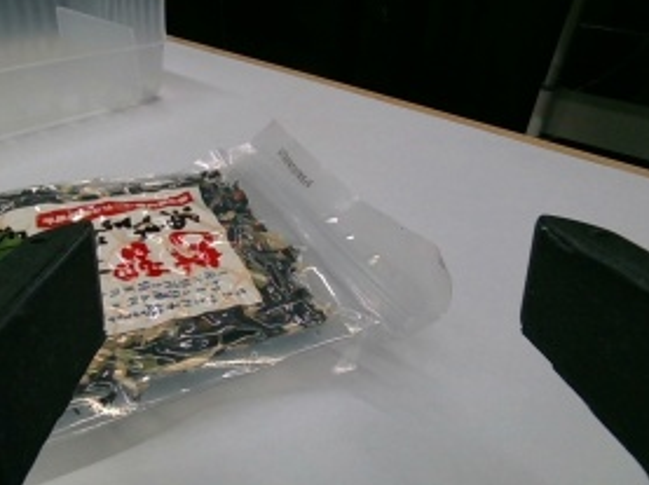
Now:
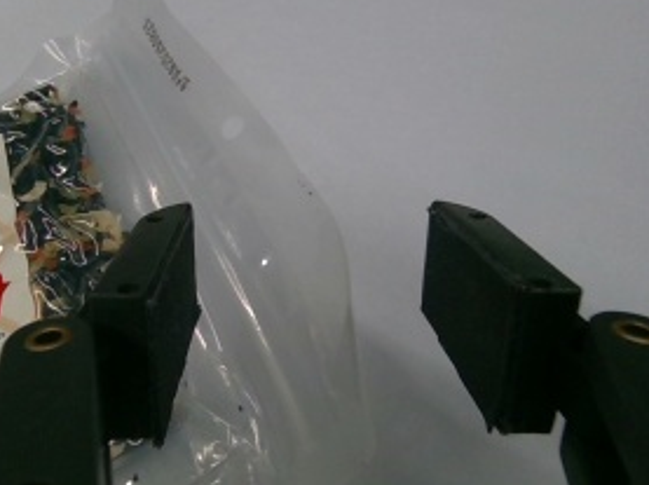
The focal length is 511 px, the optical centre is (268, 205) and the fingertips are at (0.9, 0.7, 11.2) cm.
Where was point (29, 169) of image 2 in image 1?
[218, 206]
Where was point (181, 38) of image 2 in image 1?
[309, 161]
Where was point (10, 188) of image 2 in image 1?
[211, 212]
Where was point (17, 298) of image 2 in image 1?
[229, 260]
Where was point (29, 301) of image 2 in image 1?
[238, 262]
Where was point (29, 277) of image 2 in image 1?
[234, 252]
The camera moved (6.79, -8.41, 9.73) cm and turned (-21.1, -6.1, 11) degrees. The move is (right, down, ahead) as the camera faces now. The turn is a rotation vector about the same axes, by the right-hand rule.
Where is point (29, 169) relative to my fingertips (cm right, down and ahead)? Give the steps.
Match in image 1: (218, 206)
Lens distortion: small
With the camera's turn undone = (218, 206) rotated by (21.1, 6.1, -11) degrees = (254, 16)
Parallax in x = 254 - 29 = 225 px
Pixels from centre = 254 - 268 = -14 px
Depth = (focal length × move right - pixels from centre × move ahead) / parallax = (511 × 6.79 - (-14) × 9.73) / 225 = (3469.69 - (-136.22)) / 225 = 3605.91 / 225 = 16.0 cm
Right of the camera = (x - centre x) × depth / focal length = (29 - 268) × 16.0 / 511 = -7.5 cm
Down from the camera = (y - centre y) × depth / focal length = (169 - 205) × 16.0 / 511 = -1.1 cm
Offset = (right, down, depth) - fingertips = (-7.5, -1.1, 16.0) - (0.9, 0.7, 11.2) = (-8.4, -1.8, 4.8) cm
Between the fingers? no
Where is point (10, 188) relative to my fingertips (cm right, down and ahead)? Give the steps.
Match in image 1: (211, 212)
Lens distortion: small
With the camera's turn undone = (211, 212) rotated by (21.1, 6.1, -11) degrees = (248, 24)
Parallax in x = 248 - 10 = 238 px
Pixels from centre = 248 - 268 = -20 px
Depth = (focal length × move right - pixels from centre × move ahead) / parallax = (511 × 6.79 - (-20) × 9.73) / 238 = (3469.69 - (-194.6)) / 238 = 3664.29 / 238 = 15.4 cm
Right of the camera = (x - centre x) × depth / focal length = (10 - 268) × 15.4 / 511 = -7.8 cm
Down from the camera = (y - centre y) × depth / focal length = (188 - 205) × 15.4 / 511 = -0.5 cm
Offset = (right, down, depth) - fingertips = (-7.8, -0.5, 15.4) - (0.9, 0.7, 11.2) = (-8.7, -1.2, 4.2) cm
Between the fingers? no
